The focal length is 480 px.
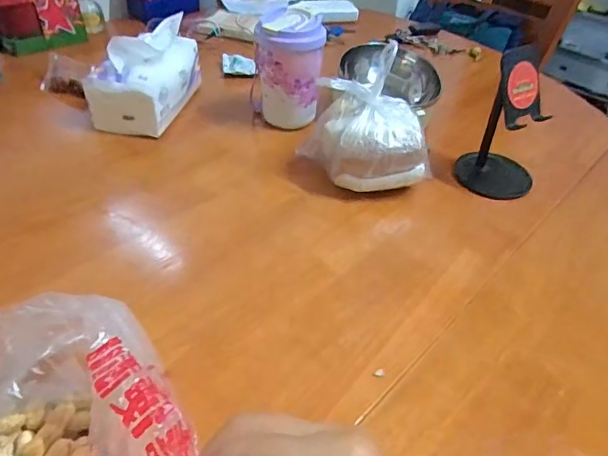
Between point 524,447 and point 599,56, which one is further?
point 599,56

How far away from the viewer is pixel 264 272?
0.46 meters

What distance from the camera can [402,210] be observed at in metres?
0.55

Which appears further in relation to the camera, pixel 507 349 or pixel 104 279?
pixel 104 279

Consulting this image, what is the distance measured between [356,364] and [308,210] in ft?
0.67

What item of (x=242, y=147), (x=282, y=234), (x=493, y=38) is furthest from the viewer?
(x=493, y=38)

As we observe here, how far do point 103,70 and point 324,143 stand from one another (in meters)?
0.30

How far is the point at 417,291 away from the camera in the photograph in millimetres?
450

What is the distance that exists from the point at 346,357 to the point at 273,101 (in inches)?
15.18

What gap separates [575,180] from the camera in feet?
1.99

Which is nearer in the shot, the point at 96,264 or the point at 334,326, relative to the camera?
the point at 334,326

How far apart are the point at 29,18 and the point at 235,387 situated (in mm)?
782

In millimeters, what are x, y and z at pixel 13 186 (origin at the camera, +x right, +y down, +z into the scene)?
(-321, -46, 549)

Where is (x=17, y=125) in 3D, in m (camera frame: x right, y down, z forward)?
(-0.397, -0.143, 0.689)

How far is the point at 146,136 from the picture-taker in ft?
2.10

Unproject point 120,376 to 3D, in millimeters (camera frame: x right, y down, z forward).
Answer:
(-104, 84, 278)

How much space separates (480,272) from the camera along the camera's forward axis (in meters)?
0.48

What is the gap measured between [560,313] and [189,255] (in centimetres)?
36.0

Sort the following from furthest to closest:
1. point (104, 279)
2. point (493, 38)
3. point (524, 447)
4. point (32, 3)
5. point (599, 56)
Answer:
point (599, 56)
point (493, 38)
point (32, 3)
point (104, 279)
point (524, 447)

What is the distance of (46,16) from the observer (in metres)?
0.84

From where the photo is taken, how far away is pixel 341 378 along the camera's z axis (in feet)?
1.24

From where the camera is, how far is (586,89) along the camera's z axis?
2.41 m

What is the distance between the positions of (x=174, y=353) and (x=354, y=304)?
158mm
